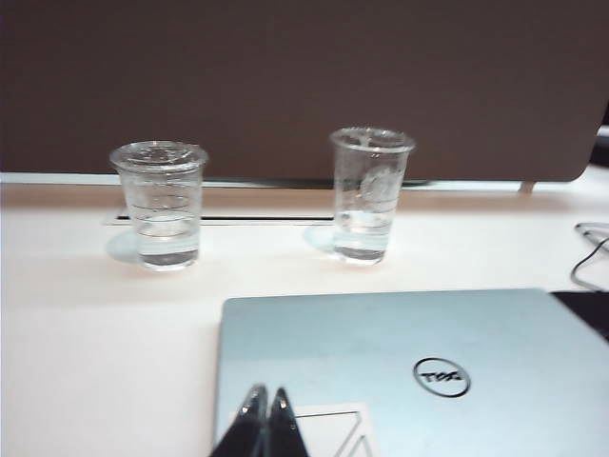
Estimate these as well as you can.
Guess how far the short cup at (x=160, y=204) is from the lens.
It's about 17.3 inches away.

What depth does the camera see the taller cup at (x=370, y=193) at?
It's roughly 18.6 inches from the lens.

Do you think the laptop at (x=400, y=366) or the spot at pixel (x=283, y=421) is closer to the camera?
the spot at pixel (x=283, y=421)

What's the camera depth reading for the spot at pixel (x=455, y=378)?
Its depth is about 12.7 inches.

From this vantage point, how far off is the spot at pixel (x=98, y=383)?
12.7 inches from the camera.

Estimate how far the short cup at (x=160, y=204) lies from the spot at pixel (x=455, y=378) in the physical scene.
~12.4 inches

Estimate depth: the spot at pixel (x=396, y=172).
That's 18.4 inches.

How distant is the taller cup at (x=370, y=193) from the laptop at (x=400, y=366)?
Roughly 7.9 inches.

